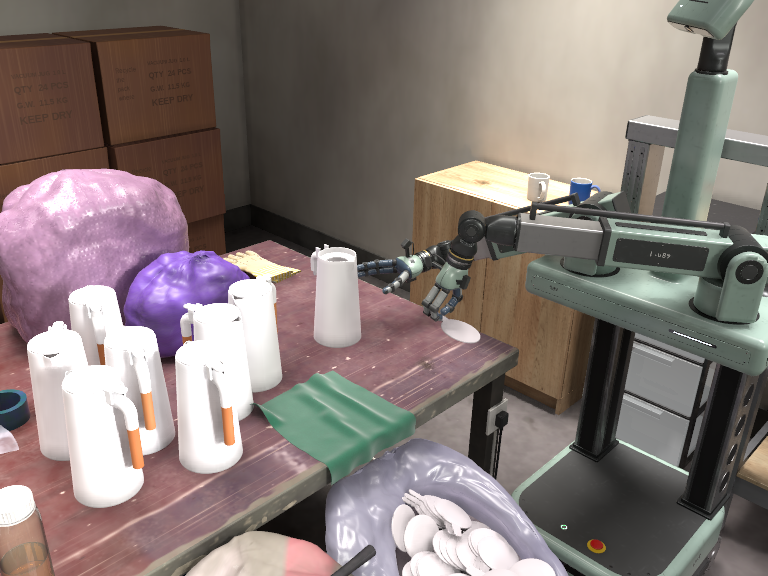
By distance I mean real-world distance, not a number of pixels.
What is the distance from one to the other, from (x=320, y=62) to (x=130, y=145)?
1.179 meters

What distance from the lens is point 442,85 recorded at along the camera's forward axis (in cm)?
335.1

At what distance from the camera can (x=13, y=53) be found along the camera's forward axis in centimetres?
277.7

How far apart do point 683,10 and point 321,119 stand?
103.86 inches

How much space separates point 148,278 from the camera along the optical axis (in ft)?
6.075

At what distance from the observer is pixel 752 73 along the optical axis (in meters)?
2.429

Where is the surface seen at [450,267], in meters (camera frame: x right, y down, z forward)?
(0.152, -0.047, 1.672)

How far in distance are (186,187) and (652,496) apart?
2445 mm

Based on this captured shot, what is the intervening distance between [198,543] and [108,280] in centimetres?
84.7

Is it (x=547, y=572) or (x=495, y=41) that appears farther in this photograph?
(x=495, y=41)

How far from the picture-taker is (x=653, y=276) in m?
1.806

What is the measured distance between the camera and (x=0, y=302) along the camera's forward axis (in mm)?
3035

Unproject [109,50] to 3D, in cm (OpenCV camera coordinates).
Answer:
(-114.2, -98.8, 303.3)

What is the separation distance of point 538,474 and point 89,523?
1.312 meters

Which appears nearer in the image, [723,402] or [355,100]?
[723,402]

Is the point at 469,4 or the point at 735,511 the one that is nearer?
the point at 735,511

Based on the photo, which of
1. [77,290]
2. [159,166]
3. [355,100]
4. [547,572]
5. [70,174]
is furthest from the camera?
[355,100]

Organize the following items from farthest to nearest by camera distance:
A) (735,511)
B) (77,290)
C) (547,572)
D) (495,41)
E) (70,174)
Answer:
(495,41) → (735,511) → (70,174) → (77,290) → (547,572)

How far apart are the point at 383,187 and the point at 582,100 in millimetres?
1241

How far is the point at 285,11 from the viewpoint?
155.51 inches

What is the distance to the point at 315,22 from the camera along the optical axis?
12.508 ft

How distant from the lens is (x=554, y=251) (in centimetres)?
161.1

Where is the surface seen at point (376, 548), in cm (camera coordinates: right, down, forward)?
(-1.5, 53.1, 148.7)
